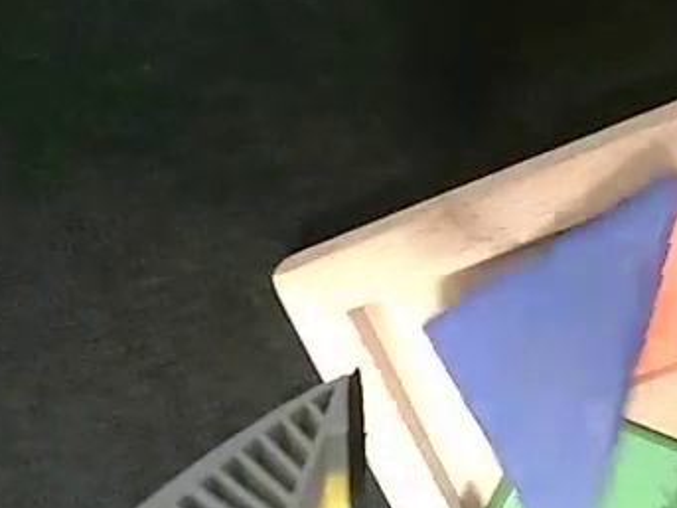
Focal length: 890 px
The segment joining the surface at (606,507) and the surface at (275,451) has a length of 7.0cm.
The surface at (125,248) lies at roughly 15.8cm from the camera.
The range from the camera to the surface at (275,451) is 11.0cm.
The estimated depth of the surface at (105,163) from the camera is 15.3cm.
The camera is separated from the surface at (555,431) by 14.2cm.
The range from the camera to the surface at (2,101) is 15.3cm.
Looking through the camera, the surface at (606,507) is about 15.0cm away.
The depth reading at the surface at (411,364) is 15.2cm.
